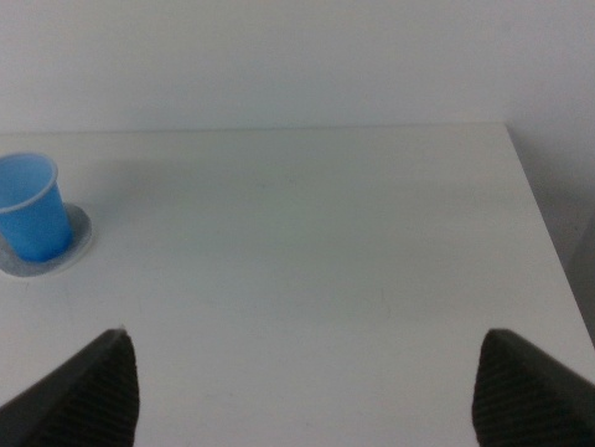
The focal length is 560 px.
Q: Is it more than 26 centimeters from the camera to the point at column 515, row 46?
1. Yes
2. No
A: 1
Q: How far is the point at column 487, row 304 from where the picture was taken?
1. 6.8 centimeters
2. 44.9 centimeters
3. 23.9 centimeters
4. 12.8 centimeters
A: 2
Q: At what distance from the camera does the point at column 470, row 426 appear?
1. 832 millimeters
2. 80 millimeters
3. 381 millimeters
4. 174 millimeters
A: 3
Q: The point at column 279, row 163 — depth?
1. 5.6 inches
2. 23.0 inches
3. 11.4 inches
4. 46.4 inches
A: 2
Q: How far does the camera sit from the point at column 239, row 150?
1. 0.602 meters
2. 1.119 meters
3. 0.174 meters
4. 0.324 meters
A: 1
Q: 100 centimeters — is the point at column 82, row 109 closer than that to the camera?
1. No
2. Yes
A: 2
